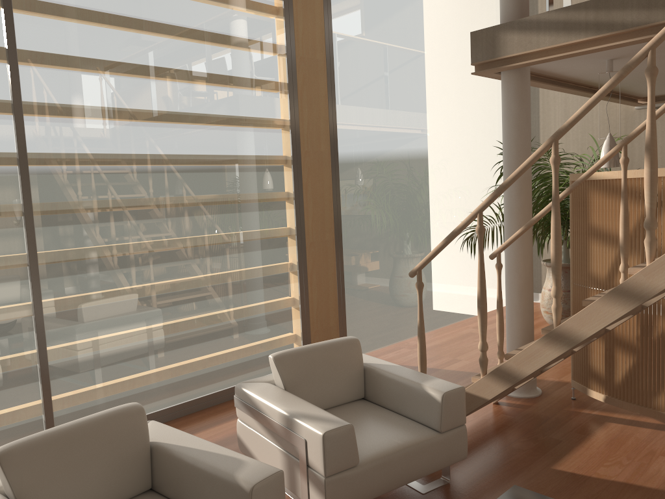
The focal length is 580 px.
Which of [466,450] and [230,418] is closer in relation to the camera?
[466,450]

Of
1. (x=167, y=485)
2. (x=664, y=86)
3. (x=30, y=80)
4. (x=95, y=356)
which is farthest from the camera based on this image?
(x=664, y=86)

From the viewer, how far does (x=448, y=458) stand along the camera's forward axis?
2.90 m

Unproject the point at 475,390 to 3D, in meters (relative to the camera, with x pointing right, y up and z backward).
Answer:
(0.80, -0.79, -3.20)

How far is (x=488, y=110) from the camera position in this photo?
7.11m

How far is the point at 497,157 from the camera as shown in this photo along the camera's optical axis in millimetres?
7319

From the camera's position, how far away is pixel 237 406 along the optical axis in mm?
3158

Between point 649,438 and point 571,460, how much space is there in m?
0.62

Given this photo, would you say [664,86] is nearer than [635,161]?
Yes

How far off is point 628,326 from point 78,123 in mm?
3734

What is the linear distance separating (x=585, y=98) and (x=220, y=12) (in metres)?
4.74

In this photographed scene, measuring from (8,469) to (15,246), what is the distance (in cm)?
179

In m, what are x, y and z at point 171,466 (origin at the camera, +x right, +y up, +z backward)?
(-0.66, -0.88, -2.34)

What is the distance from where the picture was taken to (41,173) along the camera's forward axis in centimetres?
352

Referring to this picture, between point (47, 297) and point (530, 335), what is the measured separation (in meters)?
3.34

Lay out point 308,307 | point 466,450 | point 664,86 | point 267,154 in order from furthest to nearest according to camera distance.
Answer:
point 664,86, point 308,307, point 267,154, point 466,450

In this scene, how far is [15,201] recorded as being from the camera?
3.45 meters

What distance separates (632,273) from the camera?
2.62 metres

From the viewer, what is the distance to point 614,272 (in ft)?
12.3

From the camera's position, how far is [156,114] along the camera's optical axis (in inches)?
159

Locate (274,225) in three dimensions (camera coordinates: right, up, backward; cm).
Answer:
(-49, 20, -481)

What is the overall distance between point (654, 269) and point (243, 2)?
354 cm

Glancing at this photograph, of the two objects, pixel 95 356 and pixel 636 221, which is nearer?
pixel 636 221
